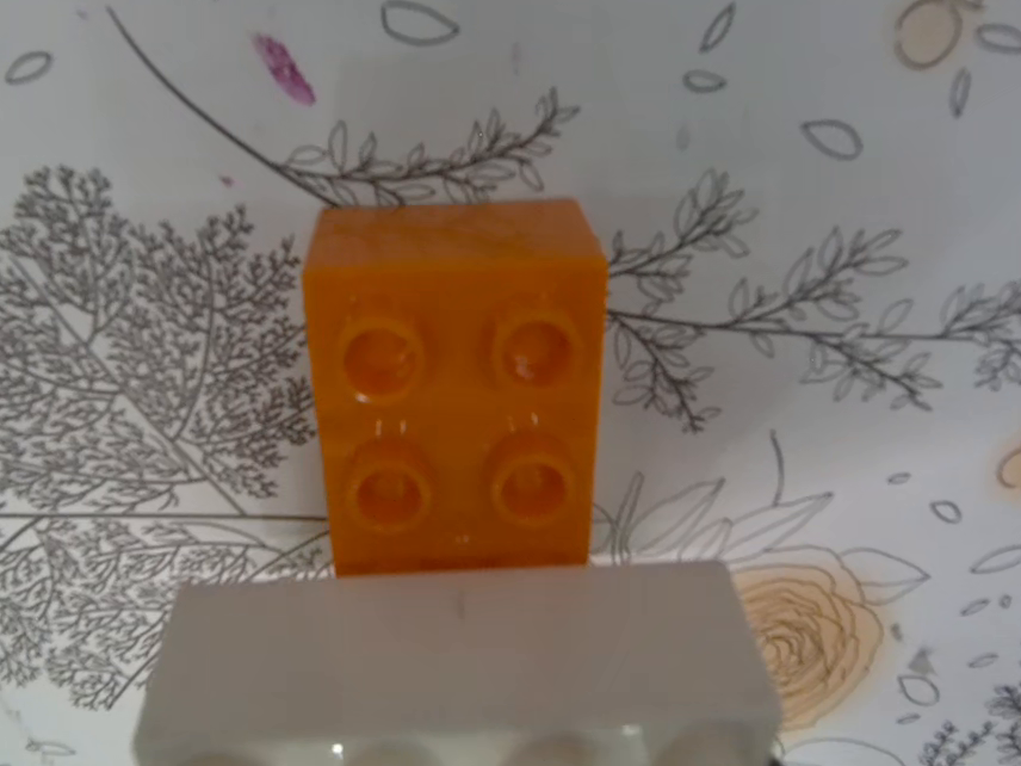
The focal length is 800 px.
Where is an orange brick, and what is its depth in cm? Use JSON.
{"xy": [451, 296], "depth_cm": 7.8}
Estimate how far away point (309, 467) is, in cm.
11.3
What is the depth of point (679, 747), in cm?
7.6
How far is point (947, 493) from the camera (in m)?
0.12
